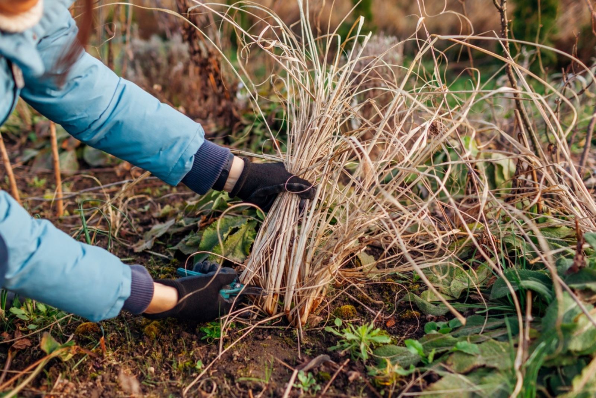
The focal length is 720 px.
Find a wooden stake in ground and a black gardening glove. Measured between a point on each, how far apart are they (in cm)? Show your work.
Wooden stake in ground: at (56, 169), depth ≈ 190.4 cm
Black gardening glove: at (199, 294), depth ≈ 134.0 cm
Difference in the image plane ≈ 51.9 cm
Depth difference = 190.4 - 134.0 = 56.4 cm
Total distance = √(difference in the image plane² + depth difference²) = √(51.9² + 56.4²) = 76.6 cm
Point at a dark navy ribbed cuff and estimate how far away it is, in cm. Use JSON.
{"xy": [206, 167], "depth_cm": 142.8}
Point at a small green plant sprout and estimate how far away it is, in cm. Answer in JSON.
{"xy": [357, 339], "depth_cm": 130.9}
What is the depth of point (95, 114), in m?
1.338
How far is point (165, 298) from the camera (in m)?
1.310
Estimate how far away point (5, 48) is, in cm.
114.0
